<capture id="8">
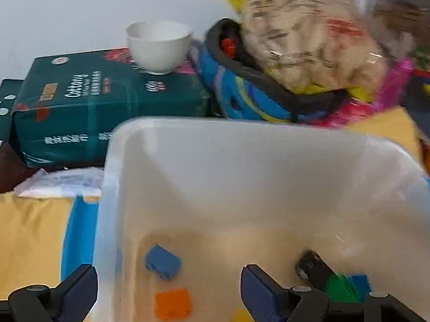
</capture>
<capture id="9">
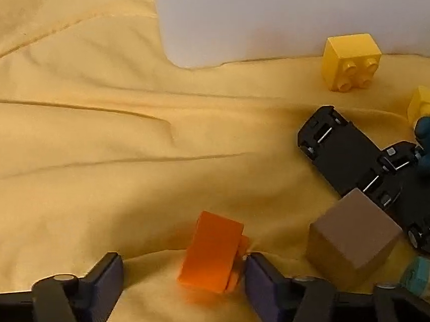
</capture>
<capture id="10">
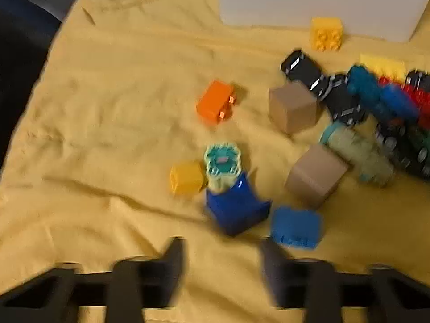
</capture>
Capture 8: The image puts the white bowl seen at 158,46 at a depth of 44.5 cm.
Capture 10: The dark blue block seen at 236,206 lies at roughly 21.2 cm from the camera.
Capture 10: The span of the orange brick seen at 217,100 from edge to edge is 2.9 cm.
